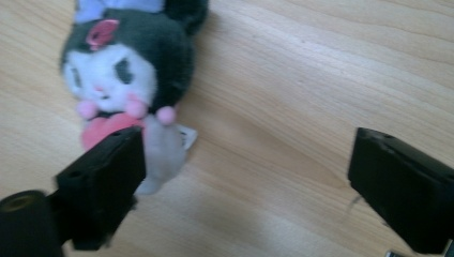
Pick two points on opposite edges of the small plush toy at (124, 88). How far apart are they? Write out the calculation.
Real size ≈ 6.3 cm
Endpoints: (65, 79), (182, 97)
Size in the image = √((182 - 65)² + (97 - 79)²) = 118 px
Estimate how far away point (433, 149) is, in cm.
16.0
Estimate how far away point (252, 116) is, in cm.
15.9
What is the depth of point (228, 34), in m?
0.16
